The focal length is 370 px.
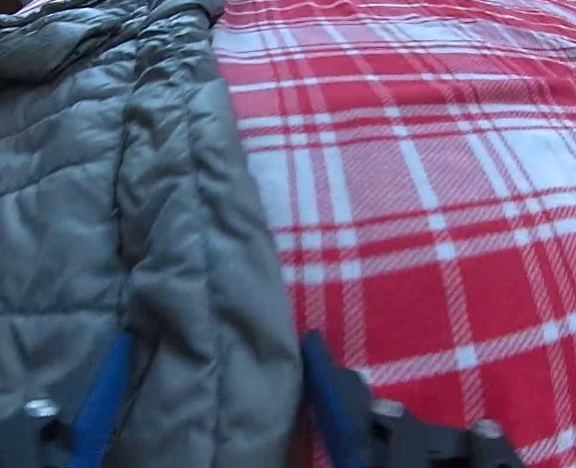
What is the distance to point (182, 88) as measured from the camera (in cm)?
16.8

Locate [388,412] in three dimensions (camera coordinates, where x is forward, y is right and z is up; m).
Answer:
(0.076, 0.025, -0.040)

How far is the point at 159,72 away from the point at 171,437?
18.4 cm

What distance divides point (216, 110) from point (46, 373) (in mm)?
129

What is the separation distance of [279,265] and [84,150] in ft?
0.388

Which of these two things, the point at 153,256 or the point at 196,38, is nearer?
the point at 153,256

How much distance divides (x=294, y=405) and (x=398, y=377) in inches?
1.32

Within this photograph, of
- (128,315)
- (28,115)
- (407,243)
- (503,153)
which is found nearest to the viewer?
(128,315)

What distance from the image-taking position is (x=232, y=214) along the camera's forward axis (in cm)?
12.3

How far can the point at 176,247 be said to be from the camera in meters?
0.116

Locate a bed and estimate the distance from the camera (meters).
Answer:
(488, 173), 0.155 meters

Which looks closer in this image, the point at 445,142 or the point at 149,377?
the point at 149,377

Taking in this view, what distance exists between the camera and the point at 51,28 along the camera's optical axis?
21.9 cm

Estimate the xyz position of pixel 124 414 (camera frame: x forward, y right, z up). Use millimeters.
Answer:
(94, -48, -56)

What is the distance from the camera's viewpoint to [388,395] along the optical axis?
0.328ft

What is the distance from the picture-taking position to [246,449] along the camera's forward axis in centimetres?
8.6

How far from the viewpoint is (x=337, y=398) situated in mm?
82

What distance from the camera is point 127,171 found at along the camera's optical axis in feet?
0.469
